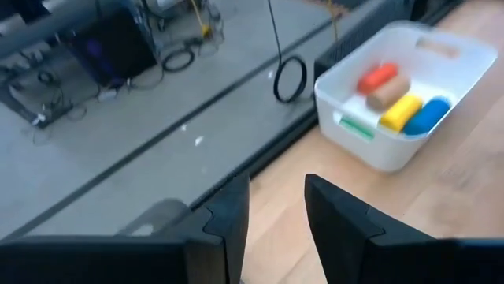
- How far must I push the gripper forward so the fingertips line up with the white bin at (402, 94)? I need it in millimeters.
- About 272 mm, forward only.
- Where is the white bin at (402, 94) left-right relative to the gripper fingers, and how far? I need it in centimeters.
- 20.2 cm right, roughly.
